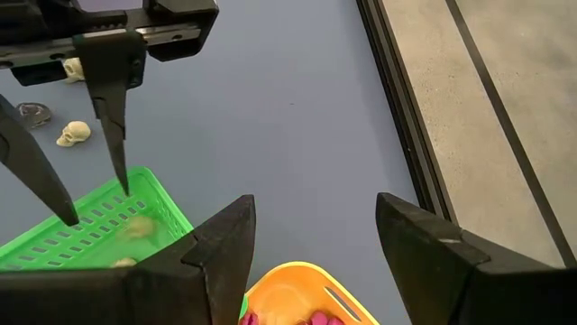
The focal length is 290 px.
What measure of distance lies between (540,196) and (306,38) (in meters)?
1.516

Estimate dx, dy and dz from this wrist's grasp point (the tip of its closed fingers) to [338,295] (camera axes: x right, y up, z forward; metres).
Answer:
(0.023, -0.068, 0.079)

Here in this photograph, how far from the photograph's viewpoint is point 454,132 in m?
1.330

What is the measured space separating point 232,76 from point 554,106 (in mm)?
1895

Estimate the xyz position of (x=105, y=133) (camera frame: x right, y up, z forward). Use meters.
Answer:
(-0.087, 0.013, 0.139)

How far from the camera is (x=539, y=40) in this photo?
5.464ft

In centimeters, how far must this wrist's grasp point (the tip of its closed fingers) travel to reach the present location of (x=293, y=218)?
14.3

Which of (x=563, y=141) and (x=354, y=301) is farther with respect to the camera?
(x=563, y=141)

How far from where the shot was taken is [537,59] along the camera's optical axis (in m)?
1.607

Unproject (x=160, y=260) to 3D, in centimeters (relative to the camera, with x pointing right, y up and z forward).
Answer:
(-2.6, -2.1, 6.1)

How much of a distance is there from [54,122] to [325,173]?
0.755ft

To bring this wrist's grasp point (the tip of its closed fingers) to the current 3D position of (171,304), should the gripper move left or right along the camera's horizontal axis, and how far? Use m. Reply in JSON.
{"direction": "left", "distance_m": 0.029}

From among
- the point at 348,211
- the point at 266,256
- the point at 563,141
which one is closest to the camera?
the point at 266,256

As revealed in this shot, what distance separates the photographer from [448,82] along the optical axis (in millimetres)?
1421

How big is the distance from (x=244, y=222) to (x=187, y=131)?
7.53 inches

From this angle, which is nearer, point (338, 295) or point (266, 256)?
point (338, 295)

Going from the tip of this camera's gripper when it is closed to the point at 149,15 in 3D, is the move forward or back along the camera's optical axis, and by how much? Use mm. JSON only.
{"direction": "forward", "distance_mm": 47}

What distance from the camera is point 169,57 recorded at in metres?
0.197

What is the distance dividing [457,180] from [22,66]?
1403mm

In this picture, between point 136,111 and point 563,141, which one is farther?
point 563,141

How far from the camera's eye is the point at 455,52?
1500 mm

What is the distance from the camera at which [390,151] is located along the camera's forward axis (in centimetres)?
29.0

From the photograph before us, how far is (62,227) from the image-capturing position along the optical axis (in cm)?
17.1

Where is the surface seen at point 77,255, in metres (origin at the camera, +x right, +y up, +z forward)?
(-0.144, -0.066, 0.201)

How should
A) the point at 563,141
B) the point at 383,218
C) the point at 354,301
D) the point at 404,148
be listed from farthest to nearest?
1. the point at 563,141
2. the point at 404,148
3. the point at 354,301
4. the point at 383,218

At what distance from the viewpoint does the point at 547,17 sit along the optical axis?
1.752m

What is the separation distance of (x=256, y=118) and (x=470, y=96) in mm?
1497
